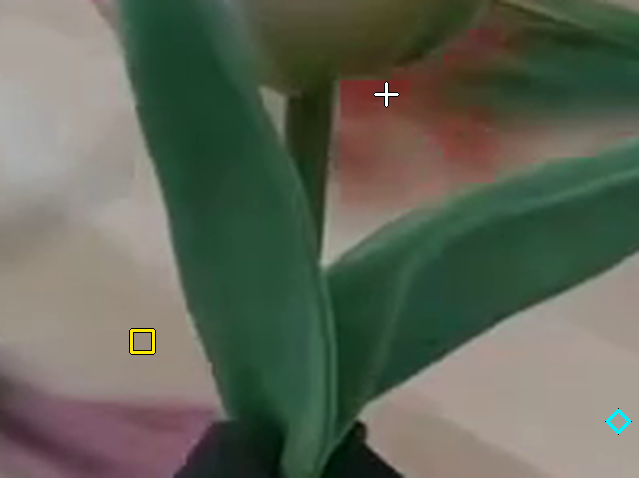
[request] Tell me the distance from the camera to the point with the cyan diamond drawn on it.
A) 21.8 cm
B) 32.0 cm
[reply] B
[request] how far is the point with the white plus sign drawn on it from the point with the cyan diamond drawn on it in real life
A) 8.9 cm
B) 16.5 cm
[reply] B
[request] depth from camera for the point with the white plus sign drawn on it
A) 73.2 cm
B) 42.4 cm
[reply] B
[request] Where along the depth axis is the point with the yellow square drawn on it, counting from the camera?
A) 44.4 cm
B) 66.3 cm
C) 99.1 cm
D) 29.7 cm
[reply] A
